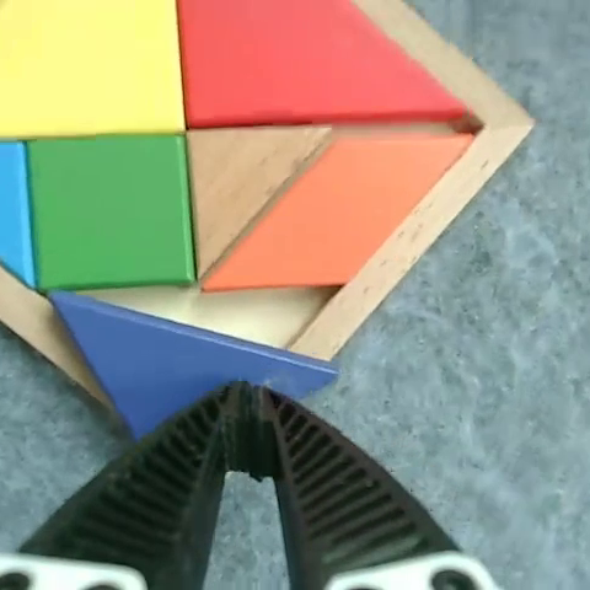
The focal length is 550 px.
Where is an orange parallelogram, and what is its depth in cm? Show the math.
Position in the image: (334, 203)
Edges: (301, 176), (378, 248)
Apparent size = sqrt((378 - 301)^2 + (248 - 176)^2) = 105 px
True size: about 2.6 cm
Distance from the camera = focal length * true size / apparent size = 550 * 2.6 / 105 = 13.6 cm
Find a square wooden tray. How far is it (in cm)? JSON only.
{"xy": [420, 220], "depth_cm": 13.6}
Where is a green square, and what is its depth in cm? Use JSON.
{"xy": [110, 209], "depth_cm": 12.8}
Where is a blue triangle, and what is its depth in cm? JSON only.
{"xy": [177, 361], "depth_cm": 12.4}
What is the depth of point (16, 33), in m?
0.127
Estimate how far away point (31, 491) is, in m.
0.135
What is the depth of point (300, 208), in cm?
13.3
